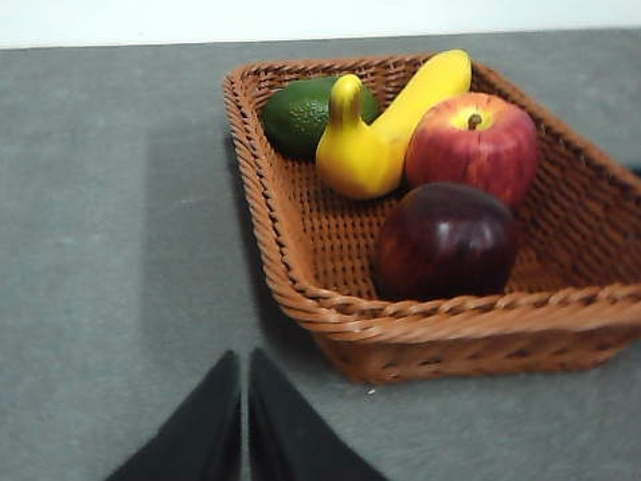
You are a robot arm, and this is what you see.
With respect to the fingers, the wicker basket at (296, 249) is located on the right.
Of the plum at (446, 241) and the yellow banana at (397, 118), the one the claw is nearest to is the plum.
The arm's lateral step to align the jaws with the green avocado at (304, 113) is 3.9 cm right.
Relative to the gripper, the red apple at (475, 144) is on the right.
